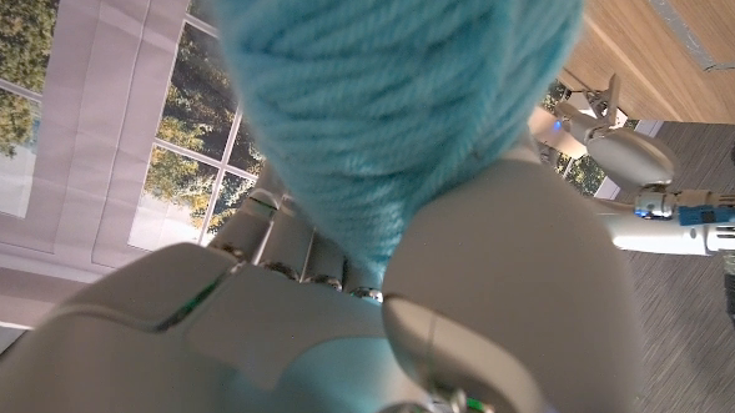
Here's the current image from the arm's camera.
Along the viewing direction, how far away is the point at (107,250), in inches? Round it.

20 inches.

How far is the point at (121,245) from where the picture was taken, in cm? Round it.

52 centimeters.

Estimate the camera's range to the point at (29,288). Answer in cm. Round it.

50 centimeters.

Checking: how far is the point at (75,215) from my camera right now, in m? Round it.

0.49 meters.

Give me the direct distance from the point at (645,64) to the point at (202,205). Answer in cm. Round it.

88 centimeters.

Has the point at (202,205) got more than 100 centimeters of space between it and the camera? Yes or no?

No.

